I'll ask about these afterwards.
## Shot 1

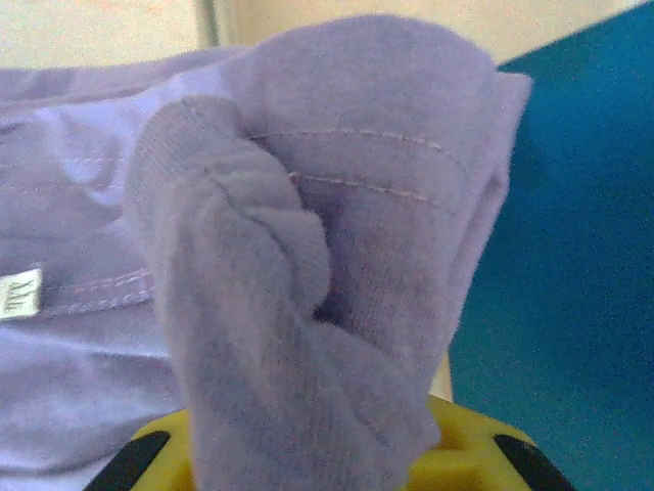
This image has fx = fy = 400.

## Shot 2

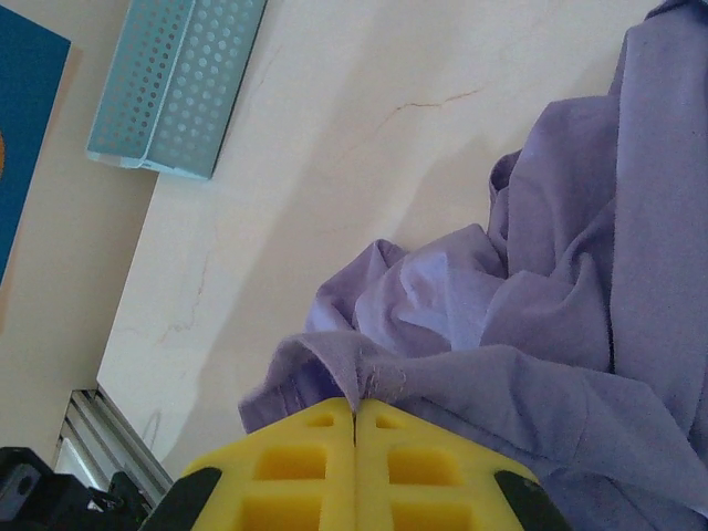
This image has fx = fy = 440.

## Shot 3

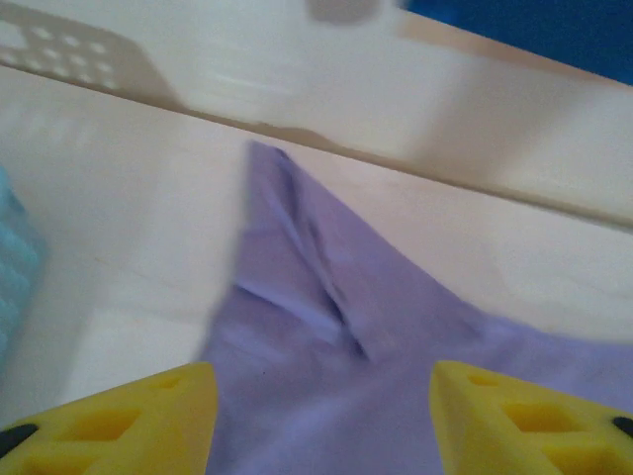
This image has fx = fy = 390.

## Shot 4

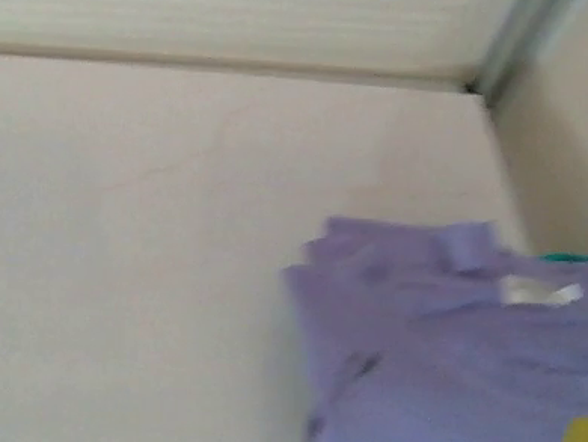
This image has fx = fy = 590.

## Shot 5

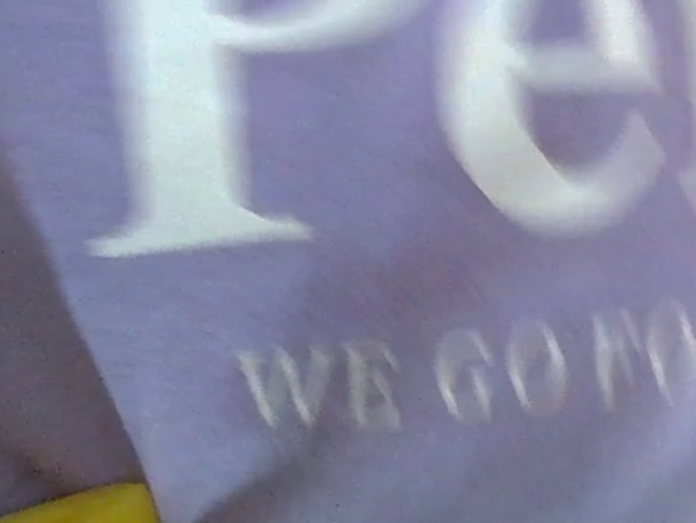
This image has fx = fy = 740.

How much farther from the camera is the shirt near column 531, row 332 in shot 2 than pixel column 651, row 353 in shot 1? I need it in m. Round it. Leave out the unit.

0.06

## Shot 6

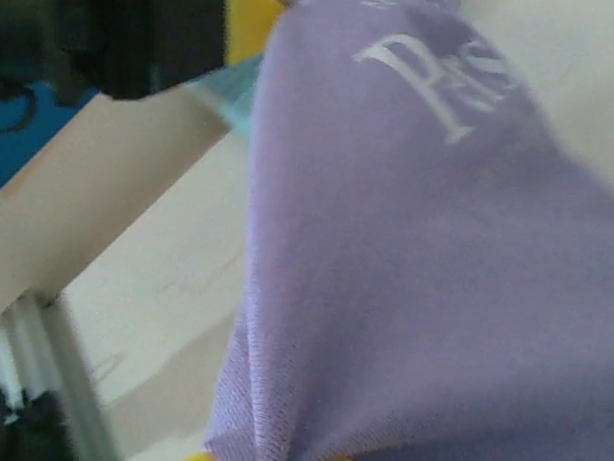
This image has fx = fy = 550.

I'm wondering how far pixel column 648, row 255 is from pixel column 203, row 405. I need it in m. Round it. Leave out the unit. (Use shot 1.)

0.13

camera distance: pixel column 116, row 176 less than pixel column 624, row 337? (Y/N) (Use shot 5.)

Y

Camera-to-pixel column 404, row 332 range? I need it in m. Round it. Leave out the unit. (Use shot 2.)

0.25

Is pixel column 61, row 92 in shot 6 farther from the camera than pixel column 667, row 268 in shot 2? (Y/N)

Y

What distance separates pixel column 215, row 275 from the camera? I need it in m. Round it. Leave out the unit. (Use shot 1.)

0.06

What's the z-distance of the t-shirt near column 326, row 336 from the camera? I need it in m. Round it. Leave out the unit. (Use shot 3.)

0.26

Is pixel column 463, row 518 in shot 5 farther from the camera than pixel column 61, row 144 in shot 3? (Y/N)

N

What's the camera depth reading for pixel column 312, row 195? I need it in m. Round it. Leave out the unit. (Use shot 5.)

0.09

